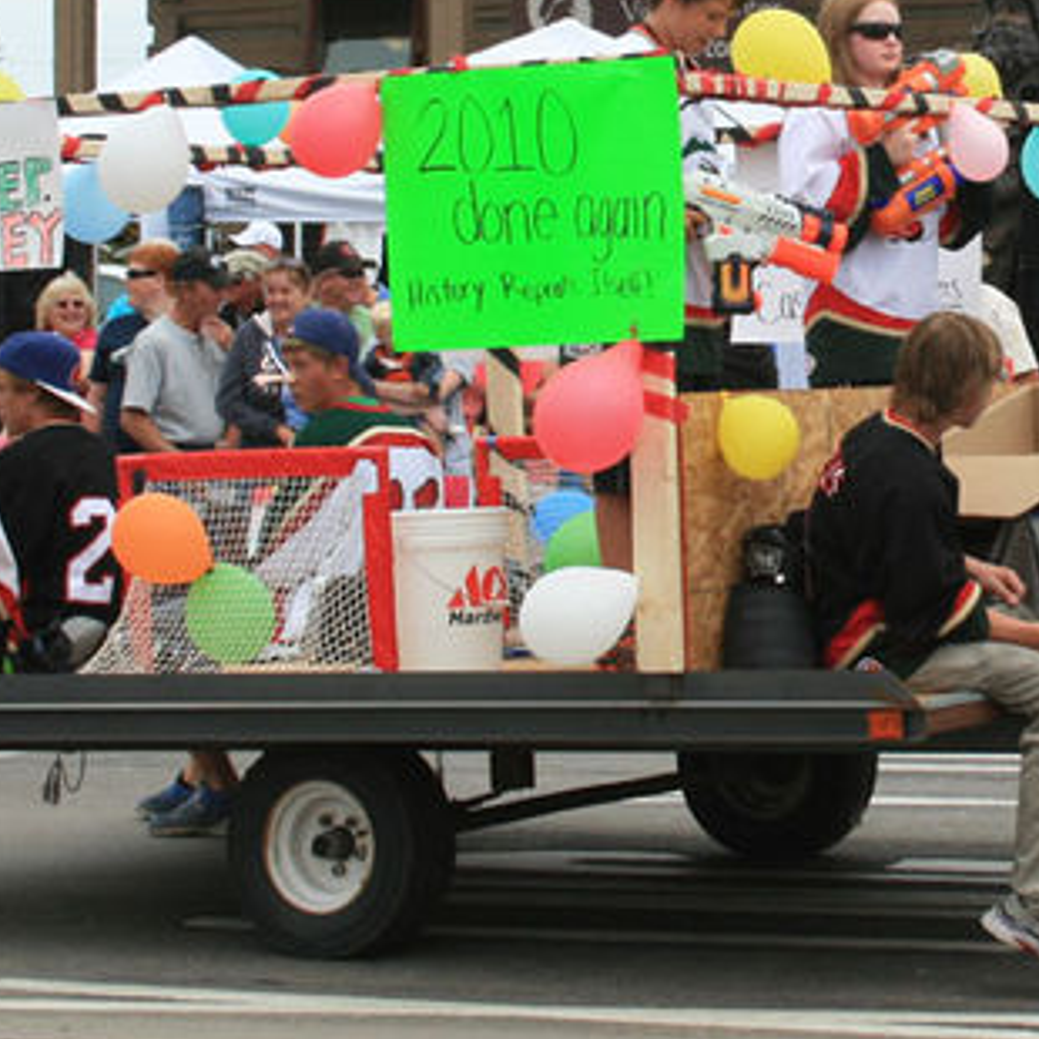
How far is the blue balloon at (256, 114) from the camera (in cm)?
818.8
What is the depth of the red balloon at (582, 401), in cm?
733.6
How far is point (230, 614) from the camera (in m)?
8.14
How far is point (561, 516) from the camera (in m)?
8.78
